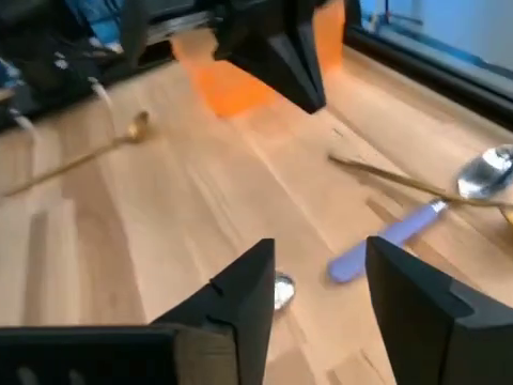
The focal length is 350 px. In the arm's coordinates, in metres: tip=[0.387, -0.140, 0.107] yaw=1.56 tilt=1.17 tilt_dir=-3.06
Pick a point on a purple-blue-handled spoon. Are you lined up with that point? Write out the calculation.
Purple-blue-handled spoon: at (491, 172)
Where the gripper would land, going straight down: (353, 377)
Gap right in the image ≈ 0.119 m
Gap up in the image ≈ 0.130 m
Image right, in the arm's axes = (cos(yaw), sin(yaw)) = (cos(1.56), sin(1.56)) = (0.011, 1.000)
Image up, in the arm's axes = (-sin(yaw), cos(yaw)) = (-1.000, 0.011)
Move = gap right × image right + gap up × image up = 0.119 × (0.011, 1.000) + 0.130 × (-1.000, 0.011) = (-0.129, 0.120) m
New position = tip + move = (0.387, -0.140) + (-0.129, 0.120) = (0.258, -0.020) m
Distance to move = √((-0.129)² + 0.120²) = 0.176 m
Lined up (within 0.02 m)? 0.176 ≥ 0.02, so no
